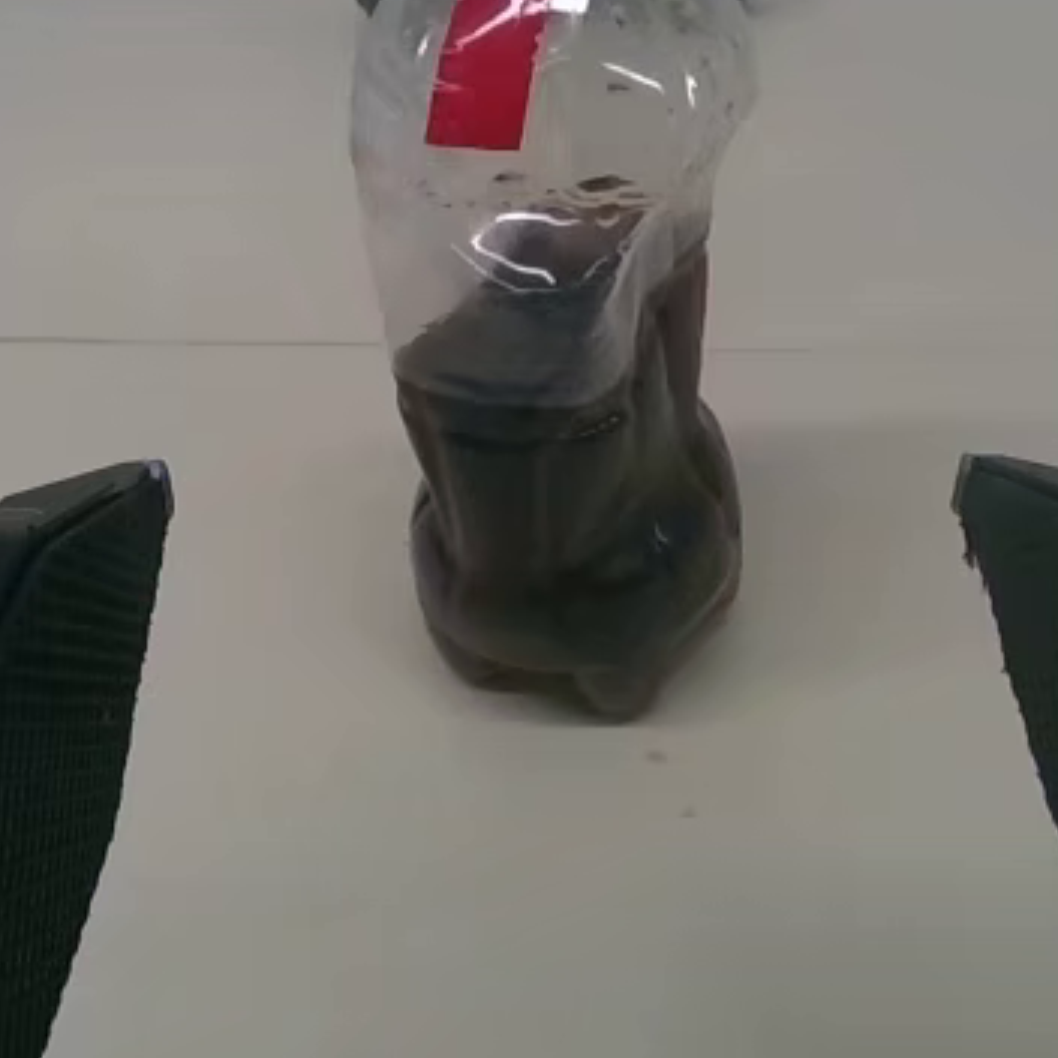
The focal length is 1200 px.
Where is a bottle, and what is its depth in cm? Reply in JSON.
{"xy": [551, 67], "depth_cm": 14.7}
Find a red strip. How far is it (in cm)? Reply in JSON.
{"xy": [485, 82], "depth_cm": 14.7}
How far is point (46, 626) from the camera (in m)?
0.074
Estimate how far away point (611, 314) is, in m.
0.159
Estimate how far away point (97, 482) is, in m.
0.094
